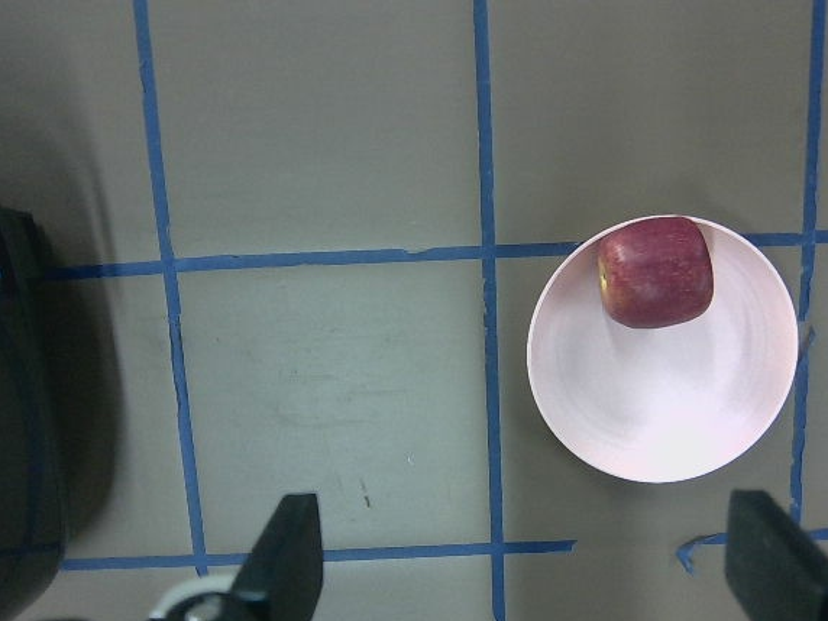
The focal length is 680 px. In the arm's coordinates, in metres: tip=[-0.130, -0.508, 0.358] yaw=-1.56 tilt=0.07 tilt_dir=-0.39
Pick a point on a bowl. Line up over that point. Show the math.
Bowl: at (650, 404)
Going straight down, the gripper lands at: (486, 329)
Error right in the image ~ 0.124 m
Error up in the image ~ -0.060 m
Image right, in the arm's axes = (cos(yaw), sin(yaw)) = (cos(-1.56), sin(-1.56)) = (0.011, -1.000)
Image up, in the arm's axes = (-sin(yaw), cos(yaw)) = (1.000, 0.011)
Move = error right * image right + error up * image up = 0.124 * (0.011, -1.000) + (-0.060) * (1.000, 0.011) = (-0.059, -0.125) m
New position = tip + move = (-0.130, -0.508) + (-0.059, -0.125) = (-0.189, -0.633) m
Length of the move = sqrt((-0.059)**2 + (-0.125)**2) = 0.138 m
Lined up already (within 0.02 m)? 0.138 >= 0.02, so no
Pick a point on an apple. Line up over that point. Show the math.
Apple: at (653, 261)
Going straight down, the gripper lands at: (486, 329)
Error right in the image ~ 0.106 m
Error up in the image ~ 0.051 m
Image right, in the arm's axes = (cos(yaw), sin(yaw)) = (cos(-1.56), sin(-1.56)) = (0.011, -1.000)
Image up, in the arm's axes = (-sin(yaw), cos(yaw)) = (1.000, 0.011)
Move = error right * image right + error up * image up = 0.106 * (0.011, -1.000) + 0.051 * (1.000, 0.011) = (0.052, -0.105) m
New position = tip + move = (-0.130, -0.508) + (0.052, -0.105) = (-0.078, -0.613) m
Length of the move = sqrt(0.052**2 + (-0.105)**2) = 0.117 m
Lined up already (within 0.02 m)? 0.117 >= 0.02, so no
